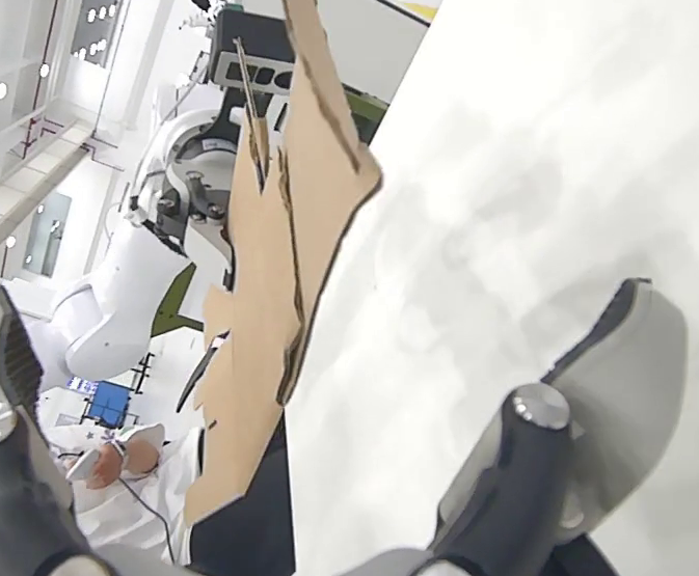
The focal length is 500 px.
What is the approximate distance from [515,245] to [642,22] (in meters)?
0.154

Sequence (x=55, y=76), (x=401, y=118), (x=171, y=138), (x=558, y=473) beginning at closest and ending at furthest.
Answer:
(x=558, y=473)
(x=171, y=138)
(x=401, y=118)
(x=55, y=76)

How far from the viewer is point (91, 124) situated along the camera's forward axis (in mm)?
5884

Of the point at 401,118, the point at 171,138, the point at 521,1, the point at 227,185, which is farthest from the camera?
the point at 401,118

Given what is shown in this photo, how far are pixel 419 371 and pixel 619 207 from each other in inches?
7.99

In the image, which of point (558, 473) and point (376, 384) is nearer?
point (558, 473)

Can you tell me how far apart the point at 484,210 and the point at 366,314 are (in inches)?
7.46

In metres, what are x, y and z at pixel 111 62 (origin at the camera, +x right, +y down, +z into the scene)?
(-3.055, -2.921, 5.829)

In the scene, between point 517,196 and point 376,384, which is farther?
point 376,384

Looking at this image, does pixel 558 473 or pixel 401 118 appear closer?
pixel 558 473

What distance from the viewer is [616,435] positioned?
0.256 ft

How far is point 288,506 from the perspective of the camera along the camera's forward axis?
0.842 m

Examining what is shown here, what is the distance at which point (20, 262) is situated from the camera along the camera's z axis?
5635mm

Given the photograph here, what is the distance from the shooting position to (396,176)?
1.855 feet

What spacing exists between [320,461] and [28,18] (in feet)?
23.796

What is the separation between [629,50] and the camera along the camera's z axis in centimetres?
30.1

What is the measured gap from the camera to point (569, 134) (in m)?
0.332

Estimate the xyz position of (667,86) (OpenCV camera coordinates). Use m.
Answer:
(0.172, -0.109, 0.272)

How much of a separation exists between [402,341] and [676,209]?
0.829 ft

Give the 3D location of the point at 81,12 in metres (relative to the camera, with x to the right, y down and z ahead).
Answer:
(-3.418, -3.541, 5.655)

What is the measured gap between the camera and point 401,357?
1.492ft

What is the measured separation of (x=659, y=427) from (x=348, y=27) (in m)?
1.647

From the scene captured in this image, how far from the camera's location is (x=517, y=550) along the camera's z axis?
6.5 cm
